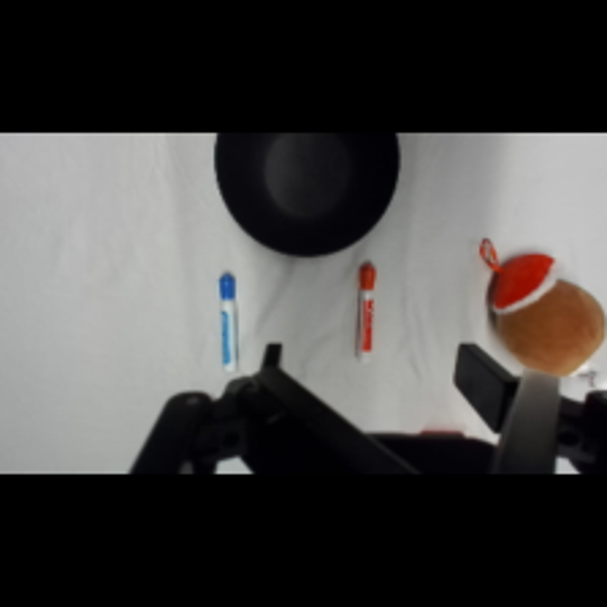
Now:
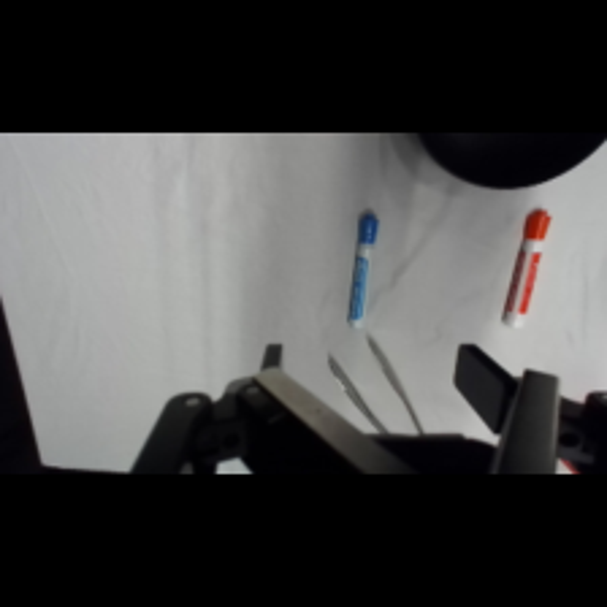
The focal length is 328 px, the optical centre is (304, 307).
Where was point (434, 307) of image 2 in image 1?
[295, 349]
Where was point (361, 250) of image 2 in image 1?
[223, 305]
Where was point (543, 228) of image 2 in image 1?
[371, 280]
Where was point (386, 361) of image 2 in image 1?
hidden
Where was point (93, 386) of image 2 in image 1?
[2, 437]
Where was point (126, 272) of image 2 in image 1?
[22, 334]
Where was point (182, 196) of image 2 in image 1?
[65, 268]
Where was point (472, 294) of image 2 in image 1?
[325, 336]
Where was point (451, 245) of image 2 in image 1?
[300, 297]
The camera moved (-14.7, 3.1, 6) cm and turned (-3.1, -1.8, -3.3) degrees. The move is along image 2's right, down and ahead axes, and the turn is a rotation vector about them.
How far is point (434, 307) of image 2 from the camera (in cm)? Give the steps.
Same point in image 1: (295, 349)
Lens distortion: small
With the camera's turn undone = (295, 349) rotated by (3.1, 1.8, 3.3) degrees = (303, 331)
Parallax in x = 303 - 434 = -131 px
Pixels from centre = 303 - 304 = -1 px
Depth = (focal length * move right - pixels from centre * move ahead) / parallax = (328 * (-14.7) - (-1) * 6) / (-131) = (-4821.6 - (-6)) / (-131) = -4815.6 / (-131) = 36.8 cm
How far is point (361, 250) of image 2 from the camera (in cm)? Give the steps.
Same point in image 1: (223, 305)
Lens distortion: small
With the camera's turn undone = (223, 305) rotated by (3.1, 1.8, 3.3) degrees = (234, 283)
Parallax in x = 234 - 361 = -127 px
Pixels from centre = 234 - 304 = -70 px
Depth = (focal length * move right - pixels from centre * move ahead) / parallax = (328 * (-14.7) - (-70) * 6) / (-127) = (-4821.6 - (-420)) / (-127) = -4401.6 / (-127) = 34.7 cm
